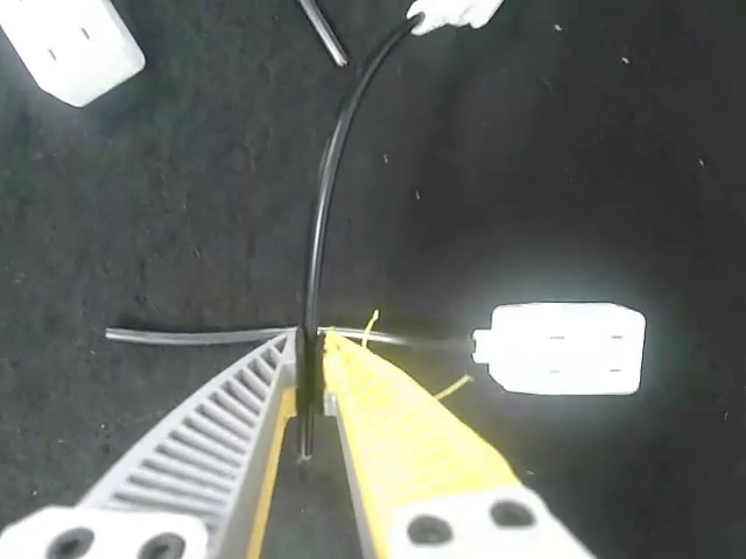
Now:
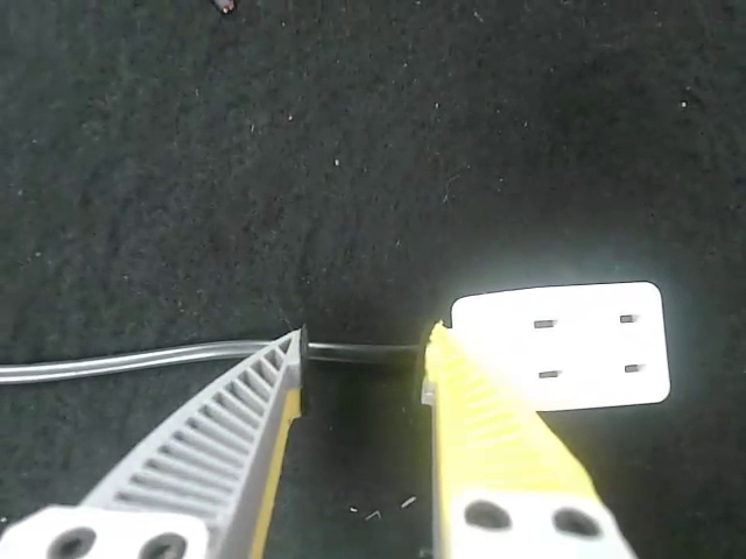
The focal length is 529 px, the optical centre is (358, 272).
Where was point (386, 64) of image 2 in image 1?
[465, 117]
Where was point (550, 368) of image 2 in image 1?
[556, 368]
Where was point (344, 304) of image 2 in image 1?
[415, 302]
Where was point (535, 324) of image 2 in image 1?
[551, 336]
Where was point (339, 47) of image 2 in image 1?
[430, 100]
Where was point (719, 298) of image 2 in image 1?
[691, 317]
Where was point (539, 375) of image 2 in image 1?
[548, 371]
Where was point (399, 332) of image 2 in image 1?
[452, 325]
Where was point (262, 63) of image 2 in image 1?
[369, 111]
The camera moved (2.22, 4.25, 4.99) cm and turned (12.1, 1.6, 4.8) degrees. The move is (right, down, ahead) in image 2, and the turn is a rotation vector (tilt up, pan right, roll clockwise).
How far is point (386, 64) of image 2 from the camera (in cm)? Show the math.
Match in image 1: (465, 117)
Lens distortion: small
Without the rotation = (465, 117) rotated by (-12.1, -1.6, -4.8) degrees = (438, 226)
Parallax in y = 226 - 64 = 162 px
Pixels from centre = 226 - 272 = -46 px
Depth = (focal length · move down - pixels from centre · move ahead) / parallax = (529 · 4.25 - (-46) · 4.99) / 162 = (2248.25 - (-229.54)) / 162 = 2477.79 / 162 = 15.3 cm
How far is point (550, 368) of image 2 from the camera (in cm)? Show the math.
Match in image 1: (556, 368)
Lens distortion: small
Without the rotation = (556, 368) rotated by (-12.1, -1.6, -4.8) degrees = (563, 470)
Parallax in y = 470 - 368 = 102 px
Pixels from centre = 470 - 272 = 198 px
Depth = (focal length · move down - pixels from centre · move ahead) / parallax = (529 · 4.25 - 198 · 4.99) / 102 = (2248.25 - 988.02) / 102 = 1260.23 / 102 = 12.4 cm
